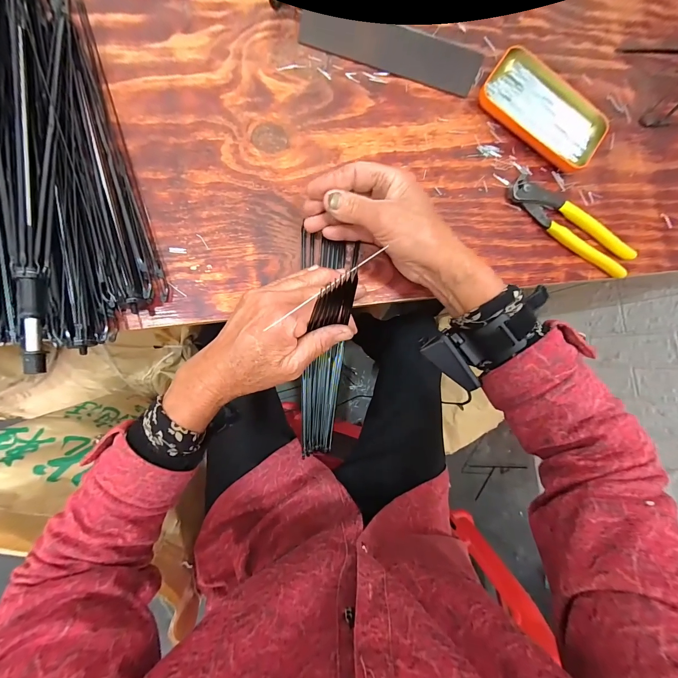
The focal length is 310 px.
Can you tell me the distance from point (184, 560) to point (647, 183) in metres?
0.786

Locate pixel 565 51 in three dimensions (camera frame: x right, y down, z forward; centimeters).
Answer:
(27.5, -35.0, 38.2)

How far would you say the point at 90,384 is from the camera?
2.359 ft

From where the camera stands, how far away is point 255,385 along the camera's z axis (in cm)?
26.1

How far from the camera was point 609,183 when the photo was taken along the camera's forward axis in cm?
38.1

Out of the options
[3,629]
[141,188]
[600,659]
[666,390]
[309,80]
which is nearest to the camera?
[600,659]

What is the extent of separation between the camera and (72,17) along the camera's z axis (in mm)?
300

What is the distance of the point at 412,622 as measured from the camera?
0.223 m

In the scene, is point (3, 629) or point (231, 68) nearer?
point (3, 629)

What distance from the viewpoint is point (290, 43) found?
336 millimetres

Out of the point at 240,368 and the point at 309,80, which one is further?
the point at 309,80

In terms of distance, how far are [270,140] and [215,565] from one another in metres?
0.530

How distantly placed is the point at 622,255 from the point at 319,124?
379 millimetres

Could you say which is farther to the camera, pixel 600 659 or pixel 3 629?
pixel 3 629

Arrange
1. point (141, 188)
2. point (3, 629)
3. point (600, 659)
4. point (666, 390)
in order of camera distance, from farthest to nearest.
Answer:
point (666, 390) > point (141, 188) > point (3, 629) > point (600, 659)

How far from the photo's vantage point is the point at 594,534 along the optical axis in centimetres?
21.5

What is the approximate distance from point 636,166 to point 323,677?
0.606 m

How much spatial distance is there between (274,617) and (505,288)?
31.5cm

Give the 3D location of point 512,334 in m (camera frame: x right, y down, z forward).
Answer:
(0.145, -0.004, 0.263)

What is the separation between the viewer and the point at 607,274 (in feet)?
1.217

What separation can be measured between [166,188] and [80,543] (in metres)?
0.316

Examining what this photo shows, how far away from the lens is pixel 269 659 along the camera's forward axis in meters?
0.225

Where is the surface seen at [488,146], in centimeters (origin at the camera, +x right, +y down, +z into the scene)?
(17.2, -22.1, 36.0)
